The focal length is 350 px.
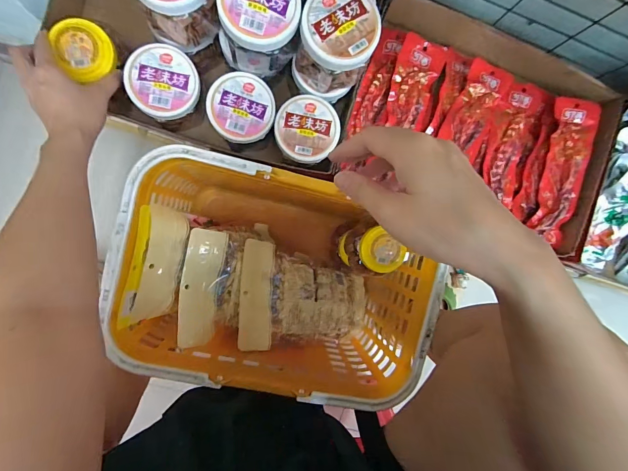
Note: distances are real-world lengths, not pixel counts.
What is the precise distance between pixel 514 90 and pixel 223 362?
0.620 meters

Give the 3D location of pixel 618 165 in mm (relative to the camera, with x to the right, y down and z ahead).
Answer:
(490, -112, 560)

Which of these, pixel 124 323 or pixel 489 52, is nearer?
pixel 124 323

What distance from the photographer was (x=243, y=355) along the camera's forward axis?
1.679ft

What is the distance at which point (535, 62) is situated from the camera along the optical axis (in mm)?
545

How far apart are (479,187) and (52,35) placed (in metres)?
0.497

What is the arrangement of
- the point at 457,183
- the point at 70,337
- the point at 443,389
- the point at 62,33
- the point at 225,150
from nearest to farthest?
the point at 457,183
the point at 70,337
the point at 443,389
the point at 62,33
the point at 225,150

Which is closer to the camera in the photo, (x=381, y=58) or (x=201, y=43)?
(x=201, y=43)

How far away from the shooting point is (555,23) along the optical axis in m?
0.521

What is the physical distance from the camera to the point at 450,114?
1.816ft

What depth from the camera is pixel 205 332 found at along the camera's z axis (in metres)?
0.528

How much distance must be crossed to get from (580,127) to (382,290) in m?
0.417

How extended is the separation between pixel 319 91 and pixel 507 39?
315 millimetres

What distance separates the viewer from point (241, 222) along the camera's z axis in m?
0.700

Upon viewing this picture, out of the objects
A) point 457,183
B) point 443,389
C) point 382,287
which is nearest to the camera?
point 457,183

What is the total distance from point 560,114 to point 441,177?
1.682 ft

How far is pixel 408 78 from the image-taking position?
54.3 cm

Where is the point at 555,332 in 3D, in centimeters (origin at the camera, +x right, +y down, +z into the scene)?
(13.2, 5.3, 19.0)

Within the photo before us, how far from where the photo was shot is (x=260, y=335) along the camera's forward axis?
0.554 m

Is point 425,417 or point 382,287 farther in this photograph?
point 382,287

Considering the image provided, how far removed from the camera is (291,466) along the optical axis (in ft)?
1.318

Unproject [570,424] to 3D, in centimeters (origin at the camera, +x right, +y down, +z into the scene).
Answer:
(16.3, 12.0, 22.2)

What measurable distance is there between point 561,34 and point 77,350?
71.6cm
